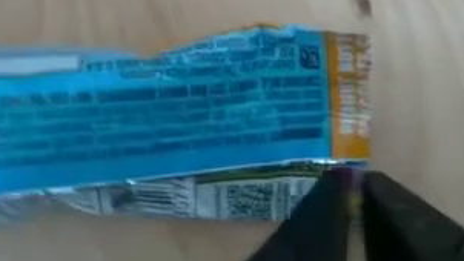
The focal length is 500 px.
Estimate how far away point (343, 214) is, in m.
0.083
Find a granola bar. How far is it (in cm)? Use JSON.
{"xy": [88, 126], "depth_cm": 9.8}
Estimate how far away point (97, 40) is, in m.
0.112
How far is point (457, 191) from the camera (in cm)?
11.0
